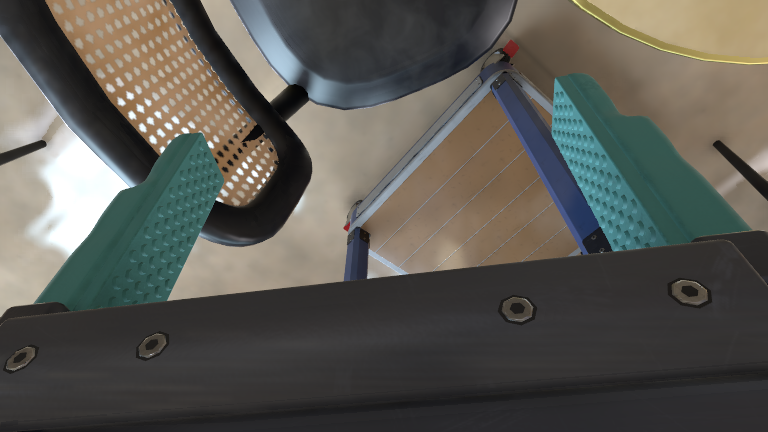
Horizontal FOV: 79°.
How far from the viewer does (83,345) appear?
0.068 metres

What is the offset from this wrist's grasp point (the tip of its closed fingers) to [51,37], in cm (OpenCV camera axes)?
(-26.5, -11.7, 22.5)

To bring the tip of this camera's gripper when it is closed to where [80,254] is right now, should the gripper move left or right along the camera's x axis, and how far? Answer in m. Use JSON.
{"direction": "left", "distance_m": 0.068}

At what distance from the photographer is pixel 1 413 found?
0.201ft

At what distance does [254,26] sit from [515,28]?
0.694 meters

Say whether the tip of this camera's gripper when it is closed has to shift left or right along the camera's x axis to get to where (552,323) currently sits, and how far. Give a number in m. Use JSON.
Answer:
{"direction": "right", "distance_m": 0.023}

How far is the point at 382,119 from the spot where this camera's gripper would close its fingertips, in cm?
113.6

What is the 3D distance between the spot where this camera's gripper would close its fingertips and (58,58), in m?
0.361

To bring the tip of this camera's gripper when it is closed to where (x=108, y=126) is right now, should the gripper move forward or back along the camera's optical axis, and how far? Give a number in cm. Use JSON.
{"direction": "forward", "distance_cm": 26.0}

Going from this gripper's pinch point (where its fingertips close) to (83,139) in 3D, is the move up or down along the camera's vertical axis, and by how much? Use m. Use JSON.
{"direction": "up", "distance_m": 0.039}

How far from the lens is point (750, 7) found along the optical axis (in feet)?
1.338

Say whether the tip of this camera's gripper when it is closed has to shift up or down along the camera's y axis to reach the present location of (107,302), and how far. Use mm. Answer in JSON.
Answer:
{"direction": "down", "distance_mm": 45}

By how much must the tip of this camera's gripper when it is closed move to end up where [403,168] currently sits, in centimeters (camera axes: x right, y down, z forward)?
(5.2, -9.4, 103.9)

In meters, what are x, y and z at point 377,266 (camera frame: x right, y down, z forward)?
(-0.022, 0.168, 1.555)

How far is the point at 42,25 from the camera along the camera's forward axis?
370 mm

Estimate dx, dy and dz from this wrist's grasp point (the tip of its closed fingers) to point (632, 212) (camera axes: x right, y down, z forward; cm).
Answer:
(5.2, 2.6, -5.8)

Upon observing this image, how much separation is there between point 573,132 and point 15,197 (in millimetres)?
1730

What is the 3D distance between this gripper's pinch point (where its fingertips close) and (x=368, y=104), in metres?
0.634

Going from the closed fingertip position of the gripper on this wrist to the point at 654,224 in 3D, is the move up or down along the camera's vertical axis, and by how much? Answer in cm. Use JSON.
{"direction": "down", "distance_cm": 2.8}

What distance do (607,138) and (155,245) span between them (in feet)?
0.370
